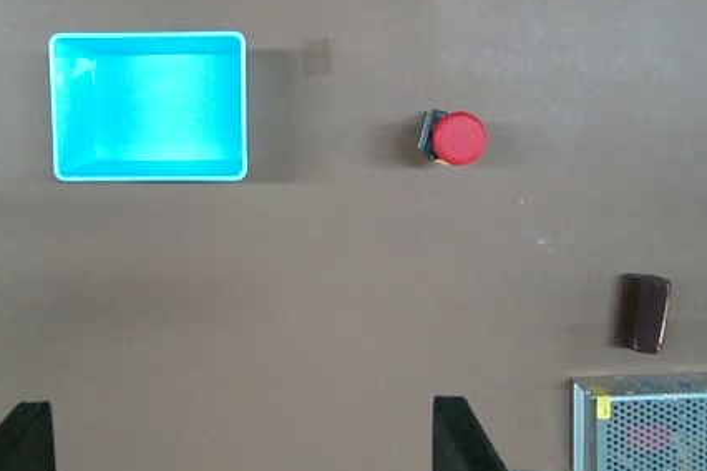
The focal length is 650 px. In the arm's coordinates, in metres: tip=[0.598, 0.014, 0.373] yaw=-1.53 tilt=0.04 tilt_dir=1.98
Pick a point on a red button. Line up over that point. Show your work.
Red button: pixel (460, 138)
Spot straight below the gripper: (292, 198)
Gap right in the picture ≈ 0.123 m
Gap up in the picture ≈ 0.052 m
Picture right, in the arm's axes = (cos(yaw), sin(yaw)) = (cos(-1.53), sin(-1.53)) = (0.041, -0.999)
Picture up, in the arm's axes = (-sin(yaw), cos(yaw)) = (0.999, 0.041)
Move = gap right × picture right + gap up × picture up = 0.123 × (0.041, -0.999) + 0.052 × (0.999, 0.041) = (0.057, -0.121) m
Target = tip + move = (0.598, 0.014) + (0.057, -0.121) = (0.655, -0.107) m
Length of the move = √(0.057² + (-0.121)²) = 0.134 m
Lined up already (within 0.02 m)? 0.134 ≥ 0.02, so no
